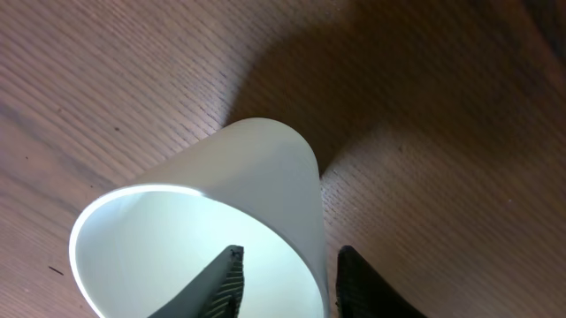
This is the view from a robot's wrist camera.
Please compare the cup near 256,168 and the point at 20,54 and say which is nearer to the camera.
the cup near 256,168
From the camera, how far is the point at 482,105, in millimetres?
about 121 mm
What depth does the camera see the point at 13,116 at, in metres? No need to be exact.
about 0.17 m
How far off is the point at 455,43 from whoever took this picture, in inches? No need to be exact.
about 4 in
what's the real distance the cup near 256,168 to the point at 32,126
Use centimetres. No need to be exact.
about 17 cm
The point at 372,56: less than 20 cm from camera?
yes
